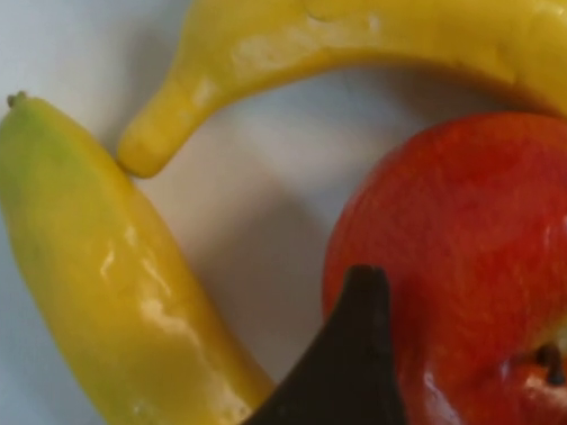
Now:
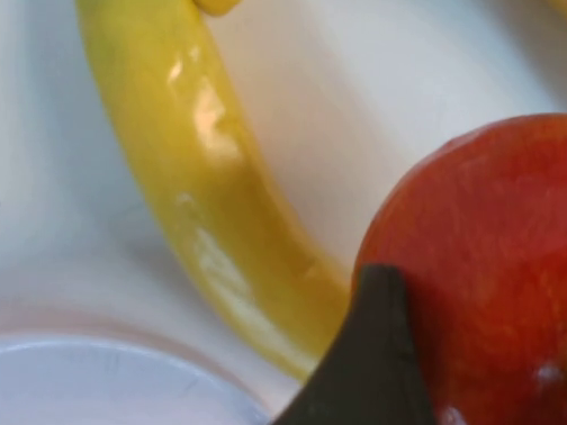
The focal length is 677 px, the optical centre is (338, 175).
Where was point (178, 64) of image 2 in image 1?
[111, 252]
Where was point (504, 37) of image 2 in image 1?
hidden
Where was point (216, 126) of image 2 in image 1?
[164, 314]
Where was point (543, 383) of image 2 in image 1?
moved
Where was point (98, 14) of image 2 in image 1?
[19, 213]
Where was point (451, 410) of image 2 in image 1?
moved
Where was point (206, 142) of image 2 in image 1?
[154, 335]
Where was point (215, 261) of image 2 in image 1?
out of view
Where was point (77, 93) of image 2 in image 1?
[26, 296]
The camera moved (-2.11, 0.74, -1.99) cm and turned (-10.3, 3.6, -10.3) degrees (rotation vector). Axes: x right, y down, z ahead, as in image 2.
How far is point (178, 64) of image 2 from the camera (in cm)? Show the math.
In image 1: (111, 252)
Lens distortion: small
Corrected for the turn = (111, 252) rotated by (10.3, -3.6, 10.3) degrees = (63, 84)
Parallax in x = 63 - 178 = -115 px
Pixels from centre = 63 - 338 = -275 px
Depth = (focal length * move right - pixels from centre * move ahead) / parallax = (677 * (-2.11) - (-275) * (-1.99)) / (-115) = (-1428.47 - 547.25) / (-115) = -1975.72 / (-115) = 17.2 cm
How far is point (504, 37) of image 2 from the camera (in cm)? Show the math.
In image 1: hidden, so can't triangulate
Depth ~ 20.4 cm
